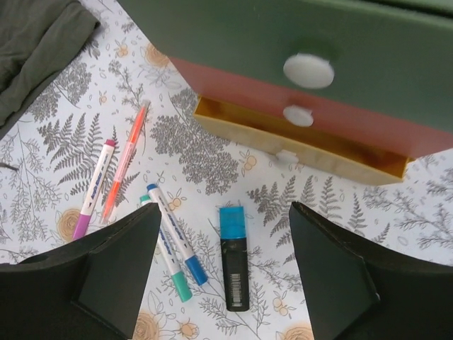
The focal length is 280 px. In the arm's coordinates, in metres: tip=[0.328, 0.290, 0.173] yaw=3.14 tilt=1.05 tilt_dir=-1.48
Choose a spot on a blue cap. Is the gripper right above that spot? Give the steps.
Blue cap: at (231, 215)
Going straight down, the gripper lands at: (249, 215)
Gap right in the picture ≈ -0.017 m
Gap up in the picture ≈ 0.000 m
Picture right, in the arm's axes = (cos(yaw), sin(yaw)) = (cos(3.14), sin(3.14)) = (-1.000, 0.002)
Picture up, in the arm's axes = (-sin(yaw), cos(yaw)) = (-0.002, -1.000)
Move = gap right * picture right + gap up * picture up = -0.017 * (-1.000, 0.002) + 0.000 * (-0.002, -1.000) = (0.017, 0.000) m
Goal = tip + move = (0.328, 0.290) + (0.017, 0.000) = (0.345, 0.290) m
Length of the move = sqrt(0.017^2 + 0.000^2) = 0.017 m
Lined up (within 0.02 m)? 0.017 < 0.02, so yes
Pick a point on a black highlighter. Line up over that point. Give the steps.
Black highlighter: at (233, 239)
Going straight down, the gripper lands at: (249, 215)
Gap right in the picture ≈ -0.015 m
Gap up in the picture ≈ -0.024 m
Picture right, in the arm's axes = (cos(yaw), sin(yaw)) = (cos(3.14), sin(3.14)) = (-1.000, 0.002)
Picture up, in the arm's axes = (-sin(yaw), cos(yaw)) = (-0.002, -1.000)
Move = gap right * picture right + gap up * picture up = -0.015 * (-1.000, 0.002) + (-0.024) * (-0.002, -1.000) = (0.015, 0.024) m
Goal = tip + move = (0.328, 0.290) + (0.015, 0.024) = (0.343, 0.314) m
Length of the move = sqrt(0.015^2 + 0.024^2) = 0.028 m
Lined up before the move (within 0.02 m)? 0.028 >= 0.02, so no
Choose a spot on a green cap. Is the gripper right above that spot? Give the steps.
Green cap: at (178, 279)
Going straight down, the gripper lands at: (249, 215)
Gap right in the picture ≈ -0.076 m
Gap up in the picture ≈ -0.067 m
Picture right, in the arm's axes = (cos(yaw), sin(yaw)) = (cos(3.14), sin(3.14)) = (-1.000, 0.002)
Picture up, in the arm's axes = (-sin(yaw), cos(yaw)) = (-0.002, -1.000)
Move = gap right * picture right + gap up * picture up = -0.076 * (-1.000, 0.002) + (-0.067) * (-0.002, -1.000) = (0.076, 0.067) m
Goal = tip + move = (0.328, 0.290) + (0.076, 0.067) = (0.404, 0.357) m
Length of the move = sqrt(0.076^2 + 0.067^2) = 0.101 m
Lined up (within 0.02 m)? 0.101 >= 0.02, so no
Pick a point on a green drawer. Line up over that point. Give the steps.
Green drawer: at (389, 53)
Going straight down, the gripper lands at: (249, 215)
Gap right in the picture ≈ 0.070 m
Gap up in the picture ≈ 0.054 m
Picture right, in the arm's axes = (cos(yaw), sin(yaw)) = (cos(3.14), sin(3.14)) = (-1.000, 0.002)
Picture up, in the arm's axes = (-sin(yaw), cos(yaw)) = (-0.002, -1.000)
Move = gap right * picture right + gap up * picture up = 0.070 * (-1.000, 0.002) + 0.054 * (-0.002, -1.000) = (-0.070, -0.054) m
Goal = tip + move = (0.328, 0.290) + (-0.070, -0.054) = (0.258, 0.236) m
Length of the move = sqrt((-0.070)^2 + (-0.054)^2) = 0.088 m
Lined up before the move (within 0.02 m)? 0.088 >= 0.02, so no
